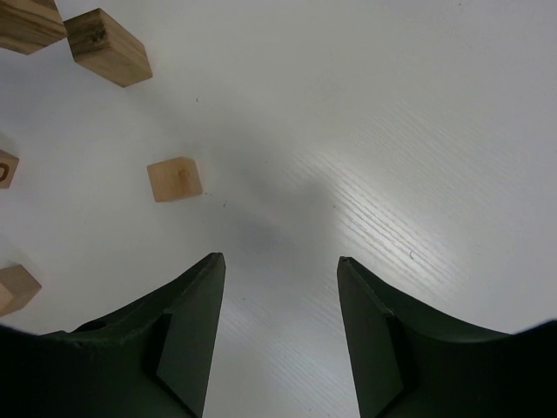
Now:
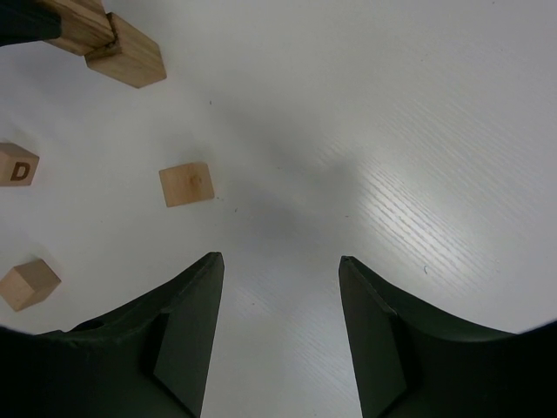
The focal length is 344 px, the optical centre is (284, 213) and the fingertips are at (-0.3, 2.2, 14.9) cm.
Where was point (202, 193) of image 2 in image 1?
[191, 187]
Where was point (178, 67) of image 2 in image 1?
[164, 66]
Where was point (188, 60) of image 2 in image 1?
[173, 59]
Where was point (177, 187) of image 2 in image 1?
[165, 181]
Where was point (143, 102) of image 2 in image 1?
[129, 101]
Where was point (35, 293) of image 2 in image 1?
[14, 299]
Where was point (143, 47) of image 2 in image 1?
[129, 44]
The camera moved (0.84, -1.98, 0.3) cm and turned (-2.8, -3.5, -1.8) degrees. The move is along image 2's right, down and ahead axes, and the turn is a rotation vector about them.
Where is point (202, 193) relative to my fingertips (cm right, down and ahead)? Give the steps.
In image 1: (191, 187)
Lens distortion: small
Corrected for the turn = (191, 187) rotated by (2.8, 3.5, 1.8) degrees = (214, 168)
Disparity in y = 168 - 193 = -25 px
Pixels from centre = 168 - 213 = -45 px
Depth = (focal length · move down - pixels from centre · move ahead) / disparity = (344 · (-1.98) - (-45) · 0.3) / (-25) = (-681.12 - (-13.5)) / (-25) = -667.62 / (-25) = 26.7 cm
Right of the camera = (x - centre x) · depth / focal length = (202 - 284) · 26.7 / 344 = -6.4 cm
Down from the camera = (y - centre y) · depth / focal length = (193 - 213) · 26.7 / 344 = -1.6 cm
Offset = (right, down, depth) - fingertips = (-6.4, -1.6, 26.7) - (-0.3, 2.2, 14.9) = (-6.1, -3.8, 11.8) cm
Between the fingers? no
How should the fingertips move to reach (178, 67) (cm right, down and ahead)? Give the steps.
In image 1: (164, 66)
Lens distortion: small
Corrected for the turn = (164, 66) rotated by (2.8, 3.5, 1.8) degrees = (190, 45)
Disparity in y = 45 - 67 = -22 px
Pixels from centre = 45 - 213 = -168 px
Depth = (focal length · move down - pixels from centre · move ahead) / disparity = (344 · (-1.98) - (-168) · 0.3) / (-22) = (-681.12 - (-50.4)) / (-22) = -630.72 / (-22) = 28.7 cm
Right of the camera = (x - centre x) · depth / focal length = (178 - 284) · 28.7 / 344 = -8.8 cm
Down from the camera = (y - centre y) · depth / focal length = (67 - 213) · 28.7 / 344 = -12.2 cm
Offset = (right, down, depth) - fingertips = (-8.8, -12.2, 28.7) - (-0.3, 2.2, 14.9) = (-8.5, -14.4, 13.8) cm
Between the fingers? no
